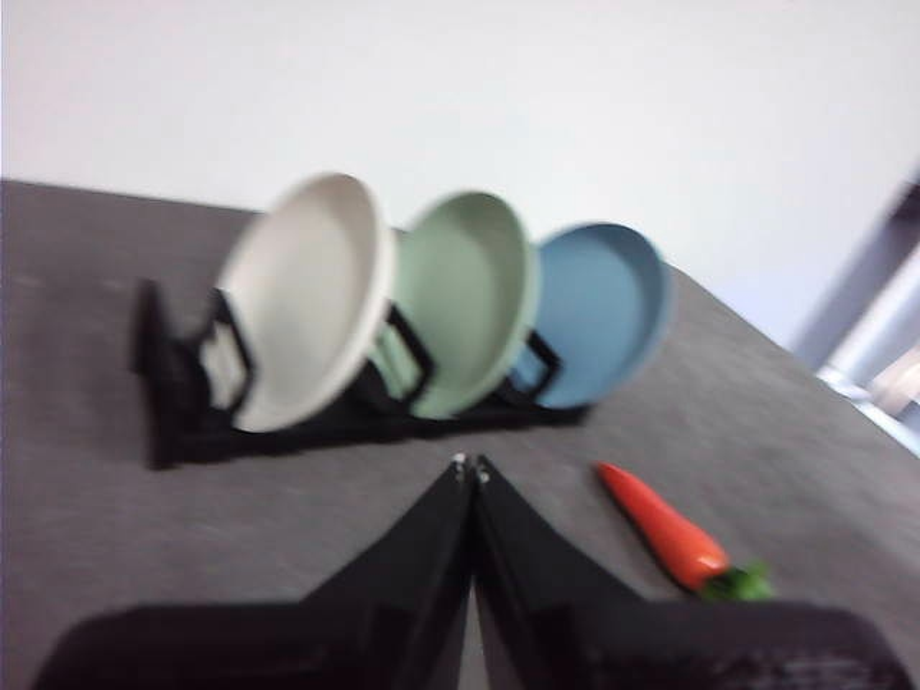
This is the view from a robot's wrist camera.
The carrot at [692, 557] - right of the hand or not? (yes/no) yes
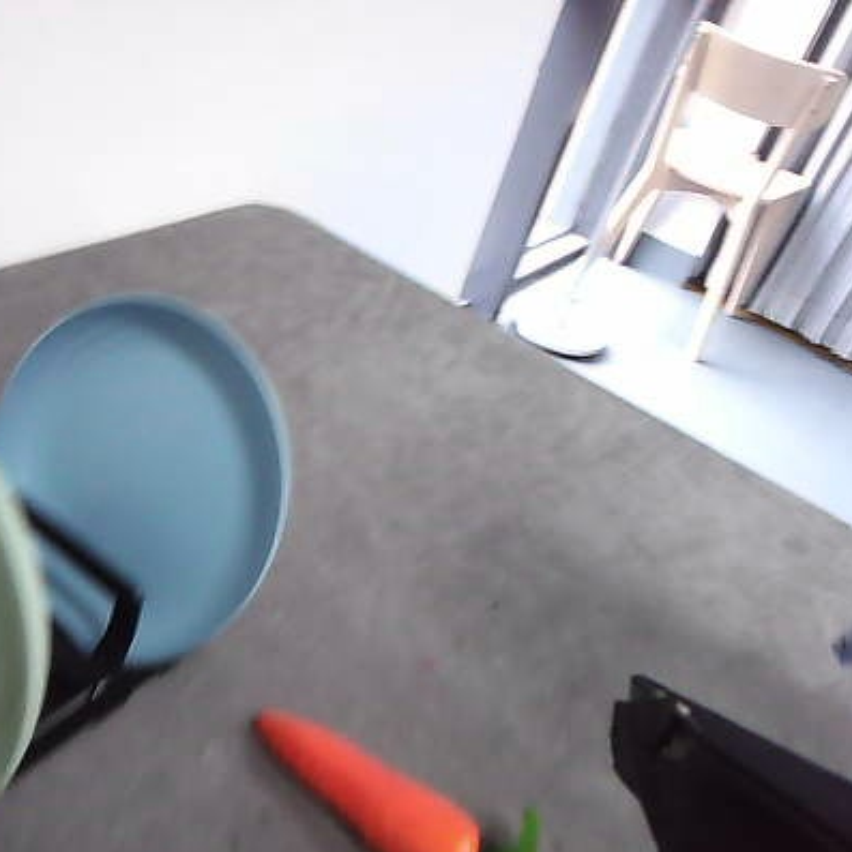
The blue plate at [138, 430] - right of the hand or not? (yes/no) no
